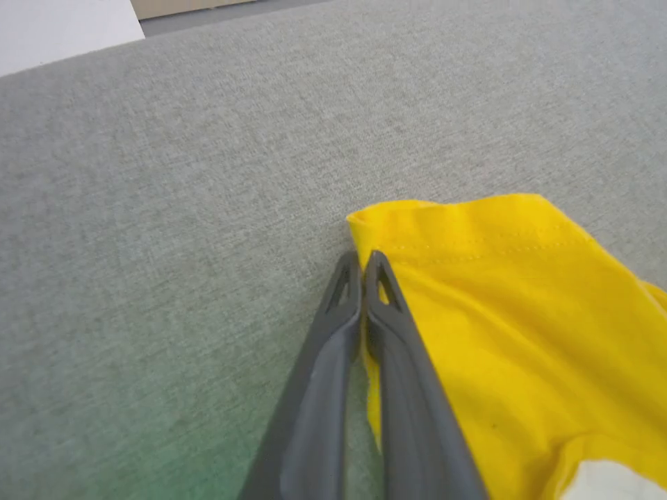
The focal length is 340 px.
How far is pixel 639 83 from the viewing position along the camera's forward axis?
16.0 cm

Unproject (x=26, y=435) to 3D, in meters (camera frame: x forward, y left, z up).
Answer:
(0.080, 0.072, -0.044)

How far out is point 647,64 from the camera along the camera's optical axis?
0.17m

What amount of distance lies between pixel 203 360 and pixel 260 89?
0.10m

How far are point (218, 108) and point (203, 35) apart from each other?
0.04 m

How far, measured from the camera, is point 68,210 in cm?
9.9

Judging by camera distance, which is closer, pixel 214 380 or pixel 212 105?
pixel 214 380

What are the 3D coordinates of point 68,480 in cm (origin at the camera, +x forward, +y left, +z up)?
(7.8, 6.1, -5.3)

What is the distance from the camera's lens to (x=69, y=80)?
0.12m

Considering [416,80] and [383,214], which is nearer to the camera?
[383,214]

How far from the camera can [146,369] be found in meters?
0.09

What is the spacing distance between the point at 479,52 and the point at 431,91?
0.132 feet

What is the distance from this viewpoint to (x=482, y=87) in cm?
14.0

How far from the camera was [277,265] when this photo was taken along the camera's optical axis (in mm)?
101

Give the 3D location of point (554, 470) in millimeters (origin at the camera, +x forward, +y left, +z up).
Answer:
(96, -65, -66)

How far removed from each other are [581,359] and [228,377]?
0.361 ft

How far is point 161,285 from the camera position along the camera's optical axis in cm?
9.5

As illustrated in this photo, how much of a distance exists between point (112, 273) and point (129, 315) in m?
0.01

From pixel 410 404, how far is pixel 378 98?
0.361 feet

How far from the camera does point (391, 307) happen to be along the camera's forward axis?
0.273ft

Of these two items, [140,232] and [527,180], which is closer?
[140,232]
